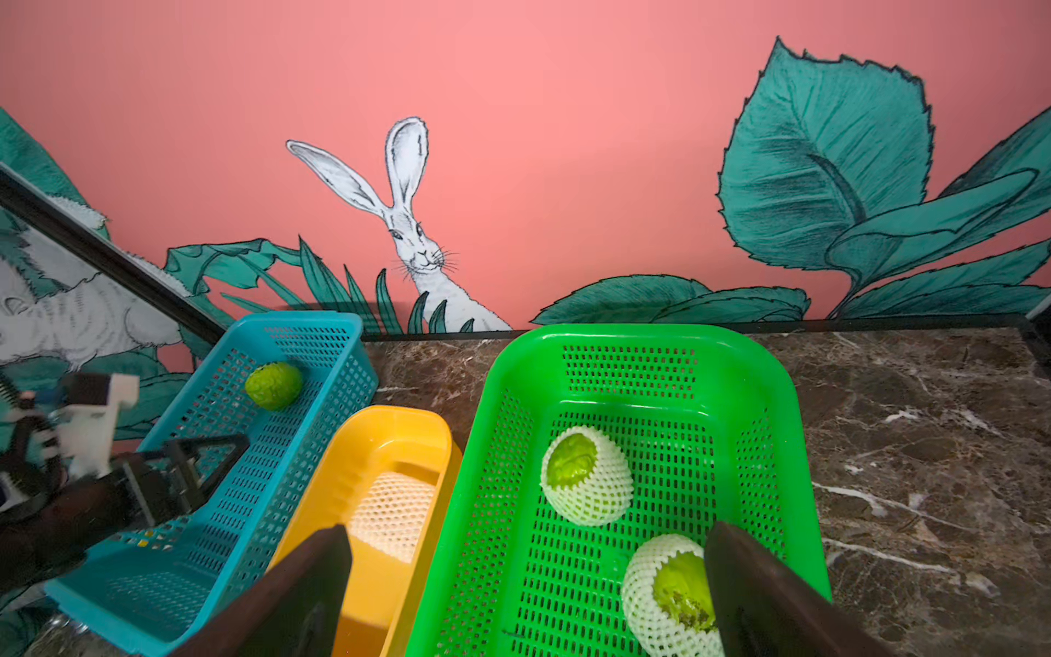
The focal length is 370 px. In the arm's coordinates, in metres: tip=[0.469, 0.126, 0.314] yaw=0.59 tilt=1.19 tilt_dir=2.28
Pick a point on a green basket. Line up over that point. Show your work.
Green basket: pixel (687, 393)
Where the gripper would land: (616, 640)
Gap right in the image ≈ 0.105 m
Gap up in the image ≈ 0.189 m
Image right, in the arm's axes = (cos(yaw), sin(yaw)) = (cos(0.59), sin(0.59)) = (0.831, 0.556)
Image up, in the arm's axes = (-sin(yaw), cos(yaw)) = (-0.556, 0.831)
Move = gap right × image right + gap up × image up = 0.105 × (0.831, 0.556) + 0.189 × (-0.556, 0.831) = (-0.018, 0.215) m
Goal = tip + move = (0.469, 0.126) + (-0.018, 0.215) = (0.451, 0.341) m
Distance to move = √((-0.018)² + 0.215²) = 0.216 m
Lined up before the move (within 0.02 m)? 0.216 ≥ 0.02, so no
